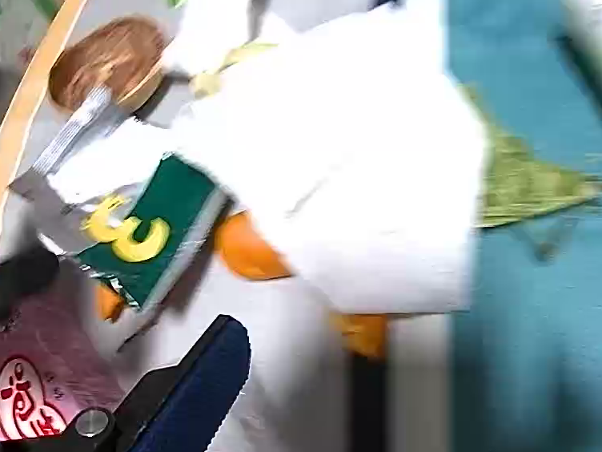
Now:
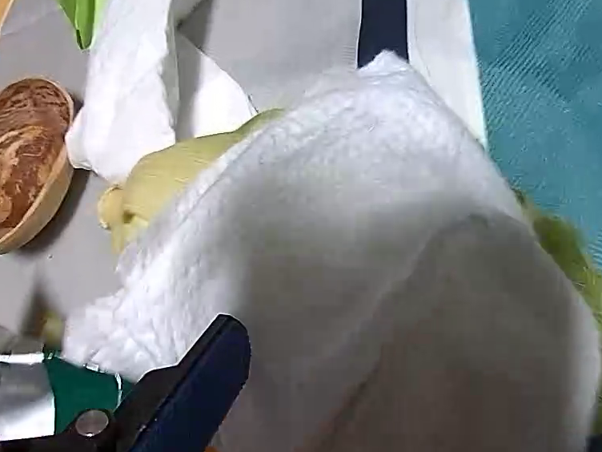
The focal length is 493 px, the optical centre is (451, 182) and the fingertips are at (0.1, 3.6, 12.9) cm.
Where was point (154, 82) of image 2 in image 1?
[240, 18]
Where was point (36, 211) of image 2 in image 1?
[129, 99]
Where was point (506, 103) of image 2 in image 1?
[462, 47]
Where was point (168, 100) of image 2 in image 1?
[248, 29]
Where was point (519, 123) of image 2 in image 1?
[468, 59]
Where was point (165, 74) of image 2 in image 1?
[246, 12]
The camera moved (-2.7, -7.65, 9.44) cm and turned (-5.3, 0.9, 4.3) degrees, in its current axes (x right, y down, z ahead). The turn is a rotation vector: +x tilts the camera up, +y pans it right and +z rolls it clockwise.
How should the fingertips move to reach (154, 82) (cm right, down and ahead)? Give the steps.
Match in image 1: (240, 18)
Lens distortion: too large to triangulate
Depth ~ 15.8 cm
Right of the camera ~ -11.1 cm
Down from the camera ~ -3.7 cm
Offset = (right, down, depth) - fingertips = (-11.1, -3.7, 15.8) - (0.1, 3.6, 12.9) = (-11.2, -7.3, 2.9) cm
Between the fingers? no
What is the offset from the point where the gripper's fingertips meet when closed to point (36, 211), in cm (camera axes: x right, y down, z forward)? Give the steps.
Match in image 1: (129, 99)
Lens distortion: too large to triangulate
Depth ~ 15.8 cm
Right of the camera ~ -18.1 cm
Down from the camera ~ 1.3 cm
Offset = (right, down, depth) - fingertips = (-18.1, 1.3, 15.8) - (0.1, 3.6, 12.9) = (-18.2, -2.3, 2.9) cm
Between the fingers? no
